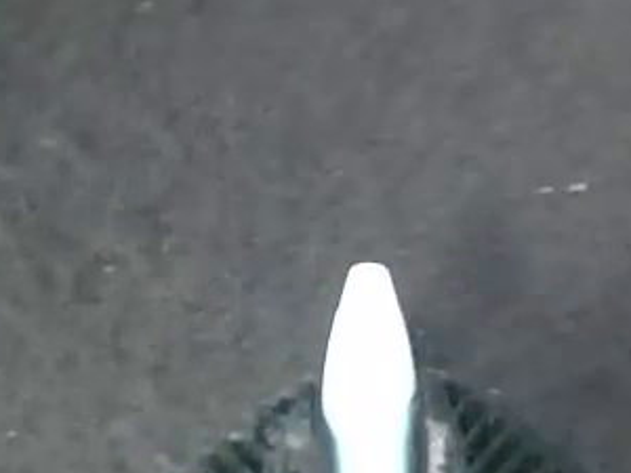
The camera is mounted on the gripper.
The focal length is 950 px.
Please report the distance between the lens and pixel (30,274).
14.2 centimetres.
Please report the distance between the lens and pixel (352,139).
13.1 centimetres.
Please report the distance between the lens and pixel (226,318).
14.2 centimetres.
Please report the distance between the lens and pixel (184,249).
13.8 centimetres.
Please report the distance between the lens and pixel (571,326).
13.8 centimetres.
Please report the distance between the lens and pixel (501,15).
12.3 centimetres.
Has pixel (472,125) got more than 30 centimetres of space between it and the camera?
No.
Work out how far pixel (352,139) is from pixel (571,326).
4.3 centimetres.
